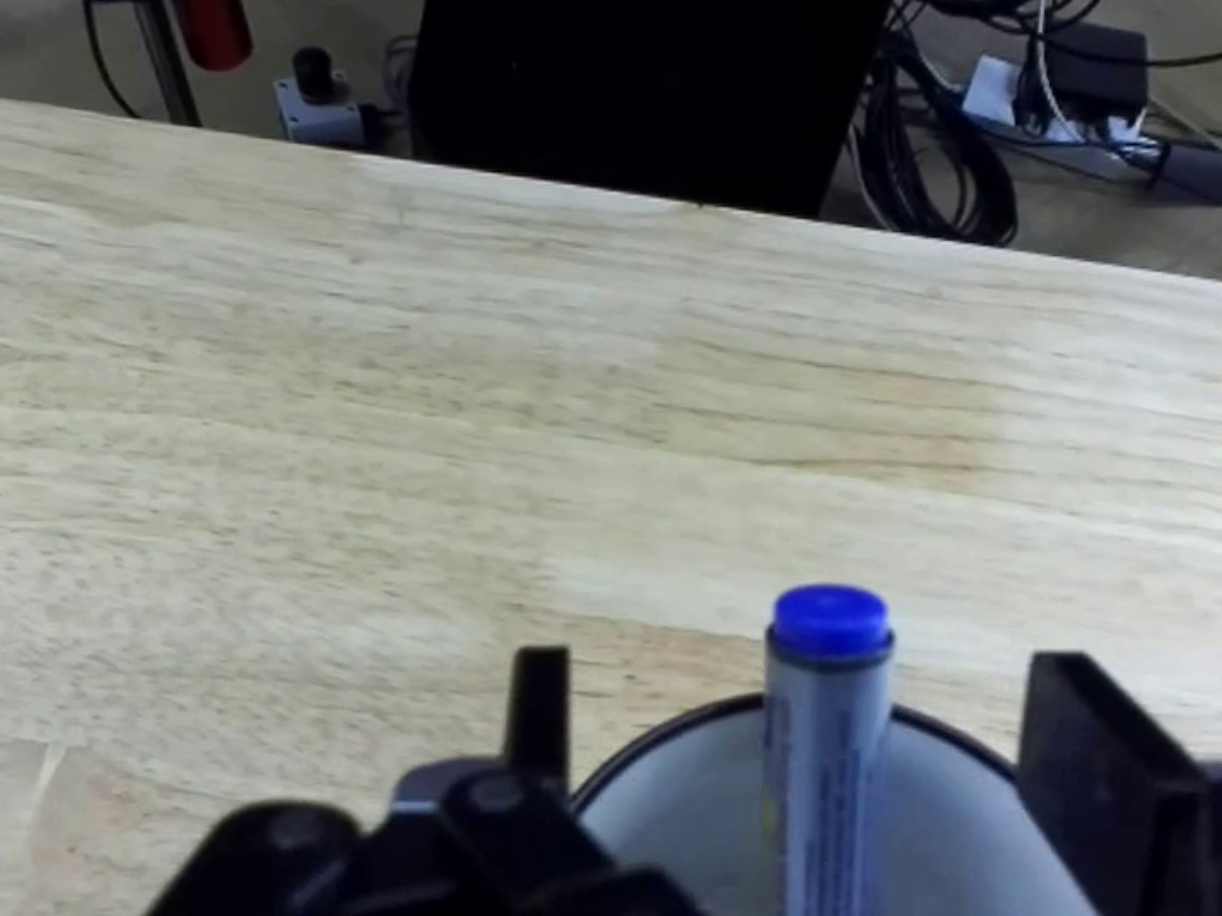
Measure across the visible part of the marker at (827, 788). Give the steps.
Physical span ~ 1.6 cm
Endpoints: (764, 787), (878, 790)
Apparent span = sqrt((878 - 764)**2 + (790 - 787)**2) = 114 px
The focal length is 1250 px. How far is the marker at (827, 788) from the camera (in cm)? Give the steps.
Depth = focal length * physical span / apparent span = 1250 * 1.6 / 114 = 17.5 cm
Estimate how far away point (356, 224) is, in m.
0.35
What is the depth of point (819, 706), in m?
0.17
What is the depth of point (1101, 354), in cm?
35.0
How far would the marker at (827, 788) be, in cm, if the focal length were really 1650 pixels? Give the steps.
Depth = focal length * physical span / apparent span = 1650 * 1.6 / 114 = 23.2 cm
